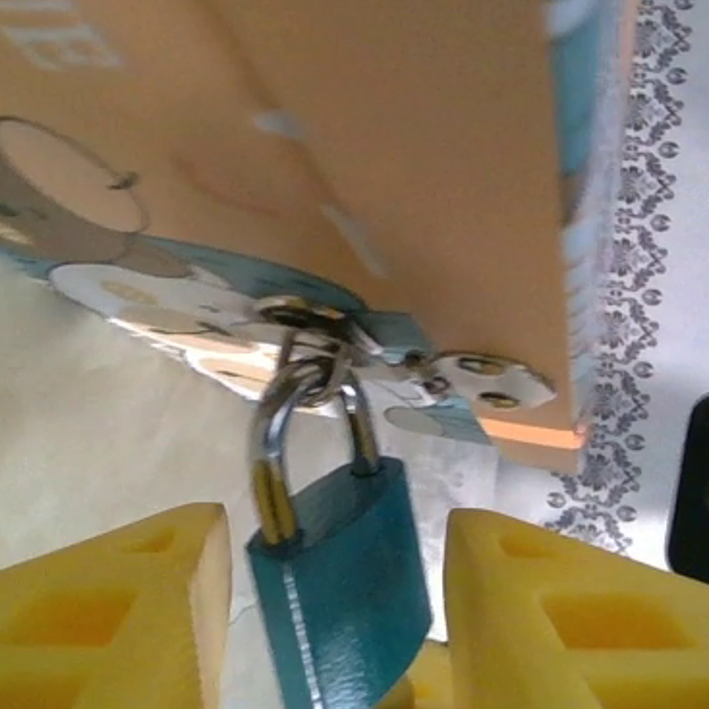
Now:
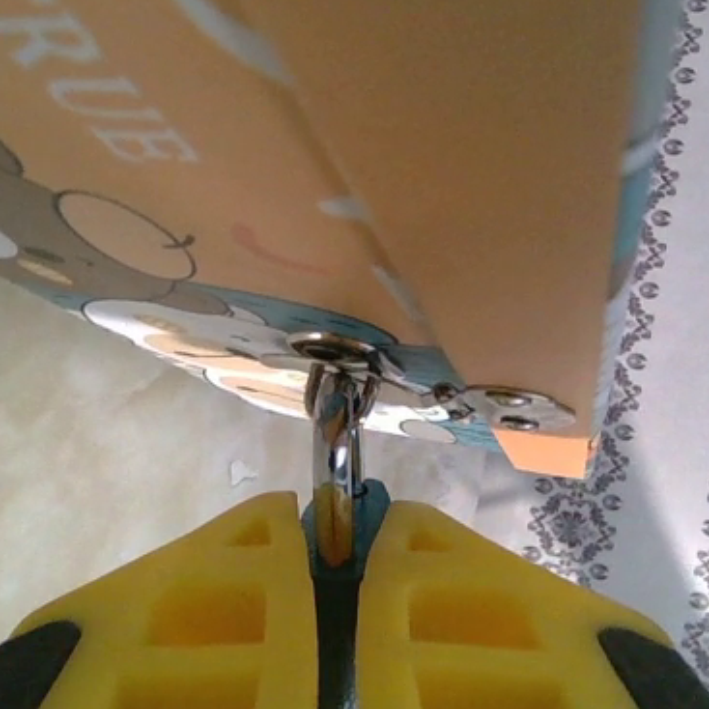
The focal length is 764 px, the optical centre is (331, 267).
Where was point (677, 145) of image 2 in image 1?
[672, 148]
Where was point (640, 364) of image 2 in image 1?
[647, 372]
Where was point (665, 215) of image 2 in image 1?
[664, 219]
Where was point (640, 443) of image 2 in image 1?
[651, 452]
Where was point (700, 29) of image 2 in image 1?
[689, 28]
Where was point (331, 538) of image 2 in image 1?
on the gripper
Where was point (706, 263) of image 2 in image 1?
[708, 267]
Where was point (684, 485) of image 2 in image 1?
hidden
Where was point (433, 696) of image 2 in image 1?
on the gripper
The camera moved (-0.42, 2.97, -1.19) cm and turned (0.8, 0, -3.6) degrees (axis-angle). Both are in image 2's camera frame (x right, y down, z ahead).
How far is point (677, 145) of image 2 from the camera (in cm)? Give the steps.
Same point in image 1: (672, 148)
Lens distortion: small
Corrected for the turn = (672, 148) rotated by (-0.8, 0, 3.6) degrees = (678, 180)
Disparity in y = 180 - 145 = 35 px
Pixels from centre = 180 - 267 = -87 px
Depth = (focal length * move down - pixels from centre * move ahead) / disparity = (764 * 2.97 - (-87) * (-1.19)) / 35 = (2269.08 - 103.53) / 35 = 2165.55 / 35 = 61.9 cm
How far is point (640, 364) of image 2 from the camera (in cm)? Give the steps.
Same point in image 1: (647, 372)
Lens distortion: small
Corrected for the turn = (647, 372) rotated by (-0.8, 0, 3.6) degrees = (640, 403)
Disparity in y = 403 - 364 = 39 px
Pixels from centre = 403 - 267 = 136 px
Depth = (focal length * move down - pixels from centre * move ahead) / disparity = (764 * 2.97 - 136 * (-1.19)) / 39 = (2269.08 - (-161.84)) / 39 = 2430.92 / 39 = 62.3 cm
